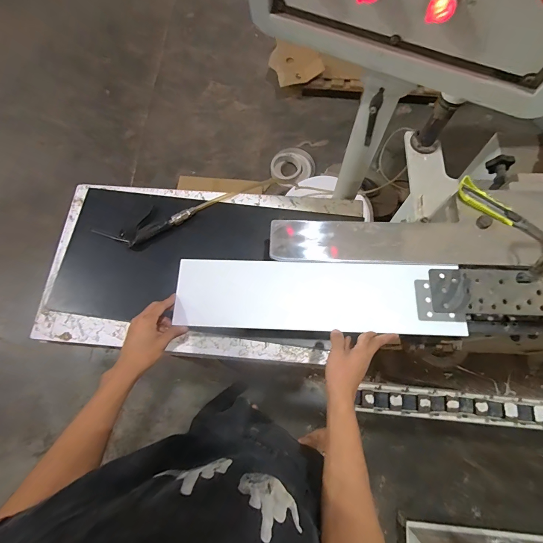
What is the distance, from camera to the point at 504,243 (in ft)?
2.01

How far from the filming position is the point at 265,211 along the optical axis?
77.3 cm

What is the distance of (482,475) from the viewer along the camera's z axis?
3.997 feet

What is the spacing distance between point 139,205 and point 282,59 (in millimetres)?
1502

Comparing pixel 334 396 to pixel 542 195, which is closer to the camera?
pixel 334 396

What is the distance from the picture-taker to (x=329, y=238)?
63.3cm

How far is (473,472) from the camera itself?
4.001 feet

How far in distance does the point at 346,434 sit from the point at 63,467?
39.3cm

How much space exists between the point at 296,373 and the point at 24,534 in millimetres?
1237

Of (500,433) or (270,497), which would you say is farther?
(500,433)

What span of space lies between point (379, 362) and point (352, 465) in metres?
0.95

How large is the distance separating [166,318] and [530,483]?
156.1 centimetres

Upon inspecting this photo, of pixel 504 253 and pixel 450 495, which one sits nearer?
pixel 504 253

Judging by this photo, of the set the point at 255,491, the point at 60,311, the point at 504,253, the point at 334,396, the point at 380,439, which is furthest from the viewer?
the point at 380,439

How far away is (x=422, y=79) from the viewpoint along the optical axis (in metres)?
0.41

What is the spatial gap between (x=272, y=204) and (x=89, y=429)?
1.920ft

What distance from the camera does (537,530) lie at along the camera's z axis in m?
1.15

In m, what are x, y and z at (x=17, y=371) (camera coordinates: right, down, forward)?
(-1.272, 0.499, 1.512)

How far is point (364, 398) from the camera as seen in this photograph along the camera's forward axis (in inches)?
21.53

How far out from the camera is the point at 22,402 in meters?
1.44

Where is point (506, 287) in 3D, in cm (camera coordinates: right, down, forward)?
(41.5, 2.8, 53.3)

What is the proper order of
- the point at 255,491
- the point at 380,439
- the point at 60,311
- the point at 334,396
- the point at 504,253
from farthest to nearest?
the point at 380,439, the point at 60,311, the point at 504,253, the point at 334,396, the point at 255,491

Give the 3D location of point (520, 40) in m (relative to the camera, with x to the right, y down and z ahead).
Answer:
(0.267, -0.248, 0.325)
